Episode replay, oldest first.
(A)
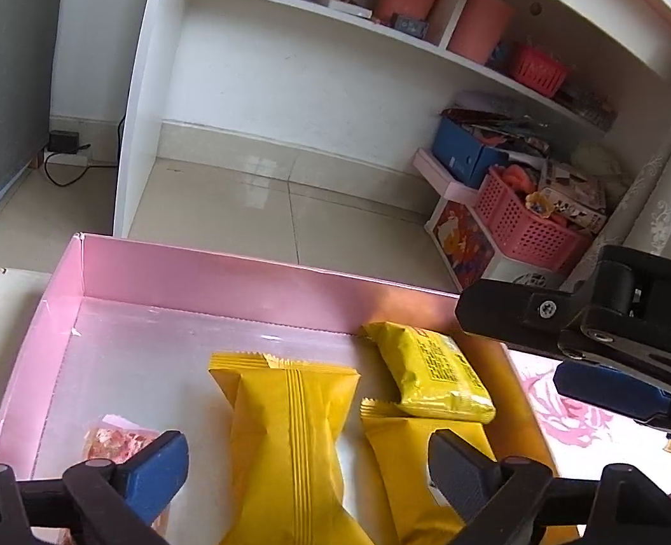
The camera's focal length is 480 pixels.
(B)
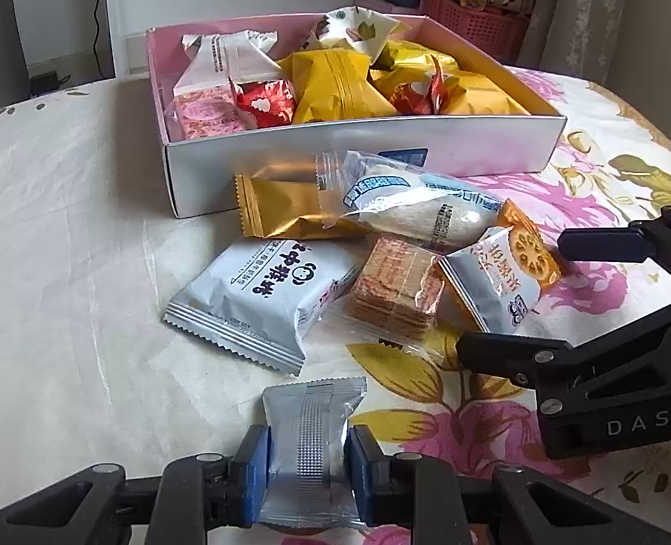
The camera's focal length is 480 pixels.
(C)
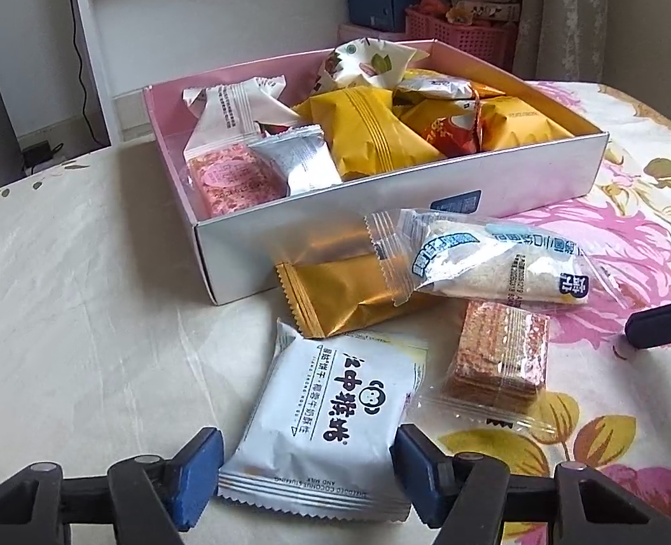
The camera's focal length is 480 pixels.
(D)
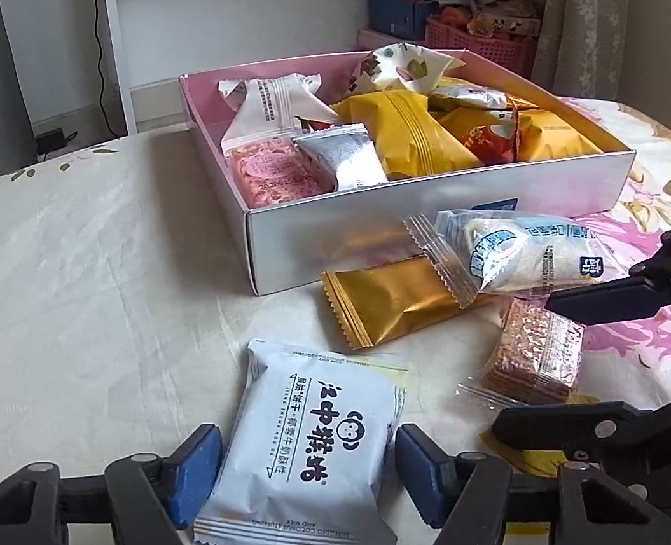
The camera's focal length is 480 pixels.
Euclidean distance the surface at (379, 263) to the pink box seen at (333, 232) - 3.1 cm.
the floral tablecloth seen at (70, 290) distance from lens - 20.5 cm.
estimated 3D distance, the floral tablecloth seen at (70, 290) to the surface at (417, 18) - 105.0 cm.
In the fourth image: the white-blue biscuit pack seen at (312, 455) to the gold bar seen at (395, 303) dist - 7.5 cm.
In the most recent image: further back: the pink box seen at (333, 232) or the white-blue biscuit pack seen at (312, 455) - The pink box.
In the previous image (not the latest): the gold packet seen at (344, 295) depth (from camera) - 18.9 cm.
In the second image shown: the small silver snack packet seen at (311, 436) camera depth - 13.9 cm.
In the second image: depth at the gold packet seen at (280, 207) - 21.9 cm.
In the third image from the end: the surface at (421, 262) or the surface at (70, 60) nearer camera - The surface at (421, 262).
